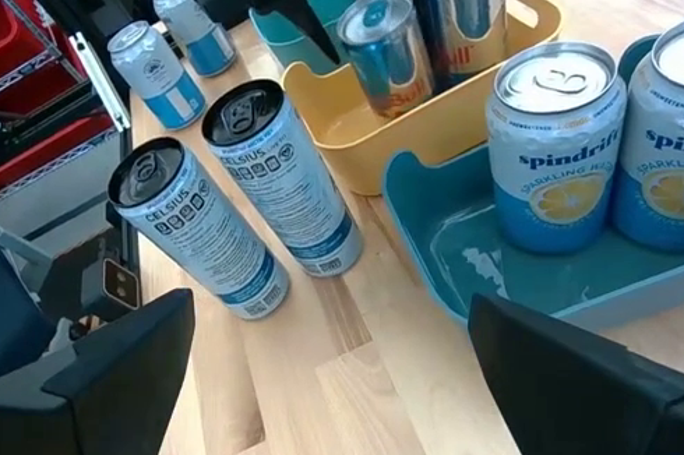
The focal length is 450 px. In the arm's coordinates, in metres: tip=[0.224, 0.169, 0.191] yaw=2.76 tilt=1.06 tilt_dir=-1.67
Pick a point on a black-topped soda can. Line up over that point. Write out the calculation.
Black-topped soda can: at (256, 134)
Going straight down, the gripper lands at: (467, 449)
Error right in the image: about -0.058 m
Error up in the image: about 0.138 m
Image right, in the arm's axes = (cos(yaw), sin(yaw)) = (cos(2.76), sin(2.76)) = (-0.928, 0.372)
Image up, in the arm's axes = (-sin(yaw), cos(yaw)) = (-0.372, -0.928)
Move = error right * image right + error up * image up = -0.058 * (-0.928, 0.372) + 0.138 * (-0.372, -0.928) = (0.002, -0.150) m
Goal = tip + move = (0.224, 0.169) + (0.002, -0.150) = (0.226, 0.019) m
Distance to move = sqrt(0.002^2 + (-0.150)^2) = 0.150 m
Lined up already (within 0.02 m)? 0.150 >= 0.02, so no
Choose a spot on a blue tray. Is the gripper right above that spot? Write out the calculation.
Blue tray: at (616, 267)
Going straight down, the gripper lands at: (467, 449)
Error right in the image: about 0.110 m
Error up in the image: about 0.095 m
Image right, in the arm's axes = (cos(yaw), sin(yaw)) = (cos(2.76), sin(2.76)) = (-0.928, 0.372)
Image up, in the arm's axes = (-sin(yaw), cos(yaw)) = (-0.372, -0.928)
Move = error right * image right + error up * image up = 0.110 * (-0.928, 0.372) + 0.095 * (-0.372, -0.928) = (-0.137, -0.047) m
Goal = tip + move = (0.224, 0.169) + (-0.137, -0.047) = (0.087, 0.122) m
Distance to move = sqrt((-0.137)^2 + (-0.047)^2) = 0.145 m
Lined up (within 0.02 m)? 0.145 >= 0.02, so no
